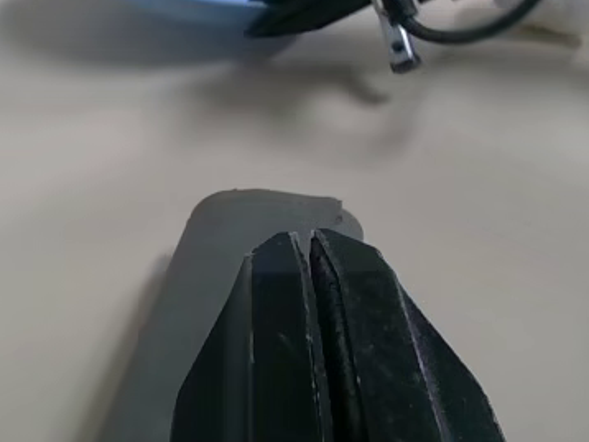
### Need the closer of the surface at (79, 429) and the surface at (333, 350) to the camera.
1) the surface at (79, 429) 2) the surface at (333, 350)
2)

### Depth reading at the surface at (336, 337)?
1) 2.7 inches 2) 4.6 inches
1)

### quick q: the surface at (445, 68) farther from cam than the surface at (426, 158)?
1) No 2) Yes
2)

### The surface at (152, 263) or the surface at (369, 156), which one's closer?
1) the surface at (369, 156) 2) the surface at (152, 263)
2)

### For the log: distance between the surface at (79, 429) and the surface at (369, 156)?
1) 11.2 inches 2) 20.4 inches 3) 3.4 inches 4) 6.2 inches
4)

